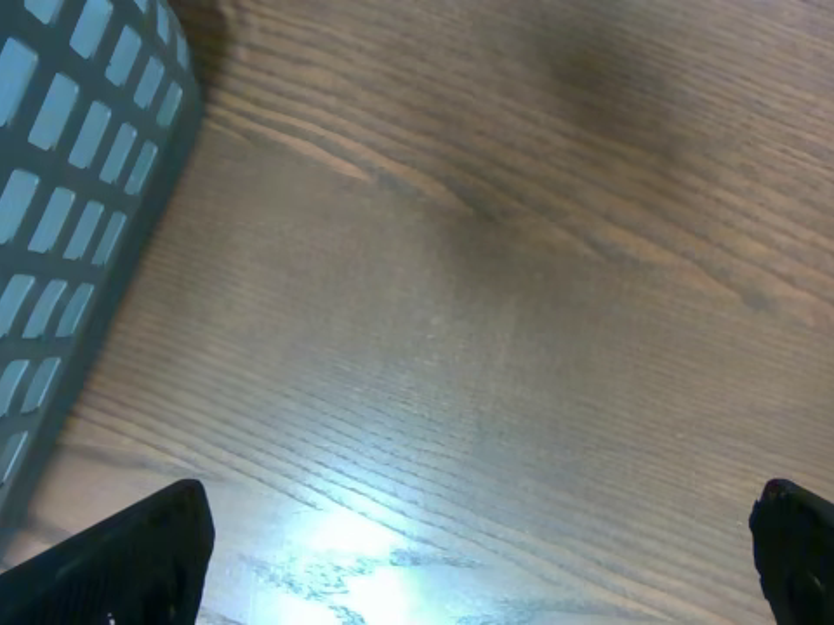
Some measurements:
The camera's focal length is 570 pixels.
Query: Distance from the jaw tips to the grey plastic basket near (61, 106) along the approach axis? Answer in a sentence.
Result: The axial distance from the jaws to the grey plastic basket near (61, 106) is 5.5 in.
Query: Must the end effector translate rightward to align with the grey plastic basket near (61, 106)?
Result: No
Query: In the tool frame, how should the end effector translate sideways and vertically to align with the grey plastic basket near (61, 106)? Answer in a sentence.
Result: Aligning the claw with the grey plastic basket near (61, 106) in the gripper's frame takes 5.8 in left and 2.0 in up.
